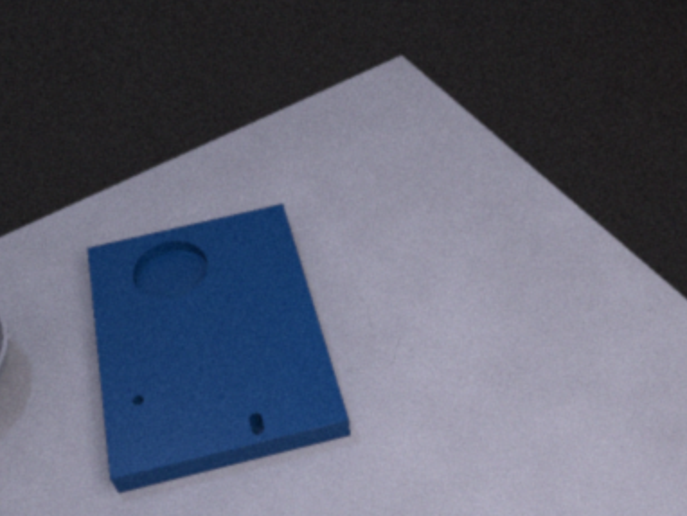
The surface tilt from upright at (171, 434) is 90°.
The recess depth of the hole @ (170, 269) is 1.0 cm.
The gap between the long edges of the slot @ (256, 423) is 0.8 cm.
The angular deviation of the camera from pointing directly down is 41°.
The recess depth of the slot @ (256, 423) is 1.4 cm.
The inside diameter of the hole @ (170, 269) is 5.4 cm.
